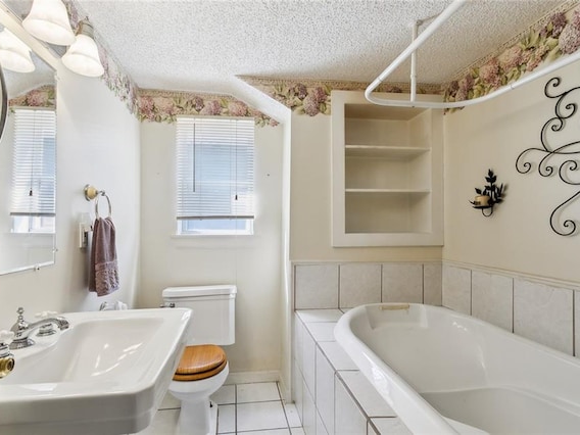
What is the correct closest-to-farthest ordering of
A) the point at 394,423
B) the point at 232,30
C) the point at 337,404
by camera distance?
the point at 394,423, the point at 337,404, the point at 232,30

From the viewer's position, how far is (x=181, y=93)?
6.98 feet

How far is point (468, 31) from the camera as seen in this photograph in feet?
4.94

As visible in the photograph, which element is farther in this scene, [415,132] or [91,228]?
[415,132]

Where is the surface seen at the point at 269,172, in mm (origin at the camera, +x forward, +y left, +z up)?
(2202, 159, 336)

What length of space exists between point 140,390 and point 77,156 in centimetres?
107

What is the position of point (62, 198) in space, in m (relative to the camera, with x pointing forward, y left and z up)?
(1.16, 0.91, 0.08)

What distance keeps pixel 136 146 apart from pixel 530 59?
7.51ft

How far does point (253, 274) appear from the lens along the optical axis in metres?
2.18

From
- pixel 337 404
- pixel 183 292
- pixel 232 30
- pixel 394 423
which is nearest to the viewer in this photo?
pixel 394 423

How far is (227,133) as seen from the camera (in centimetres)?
217

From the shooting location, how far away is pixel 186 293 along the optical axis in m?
1.95

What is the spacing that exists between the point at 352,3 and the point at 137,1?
0.92 metres

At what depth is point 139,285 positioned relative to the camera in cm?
205

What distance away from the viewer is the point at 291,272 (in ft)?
6.27

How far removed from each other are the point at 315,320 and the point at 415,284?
77 centimetres

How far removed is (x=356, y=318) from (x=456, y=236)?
2.89ft

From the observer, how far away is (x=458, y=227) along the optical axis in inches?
76.2

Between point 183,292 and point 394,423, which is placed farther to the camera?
point 183,292

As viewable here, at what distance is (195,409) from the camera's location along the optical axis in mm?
1632

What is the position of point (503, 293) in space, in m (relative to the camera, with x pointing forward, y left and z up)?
(1.61, -1.12, -0.40)

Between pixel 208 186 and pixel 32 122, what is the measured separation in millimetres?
1207

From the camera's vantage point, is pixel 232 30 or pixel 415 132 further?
pixel 415 132
